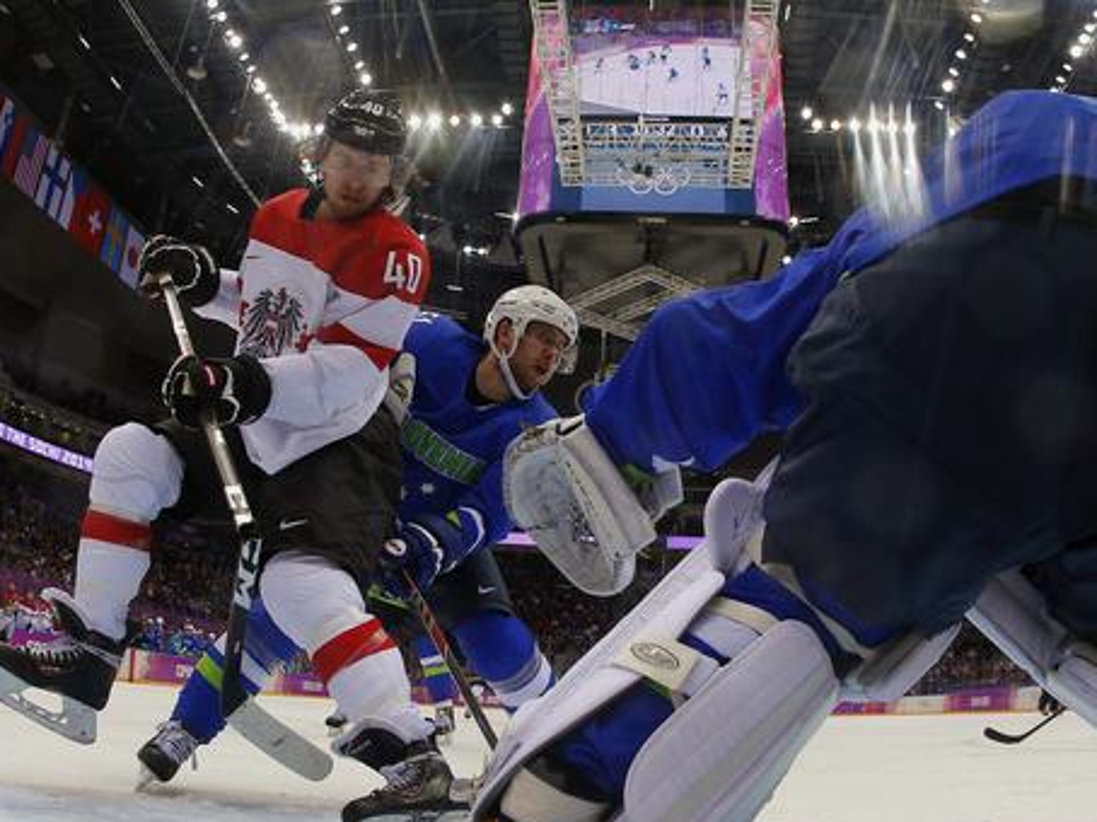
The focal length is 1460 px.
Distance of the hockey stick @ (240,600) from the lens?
3.32 m
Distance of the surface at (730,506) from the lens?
2.05 m
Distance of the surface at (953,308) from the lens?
1.76 m
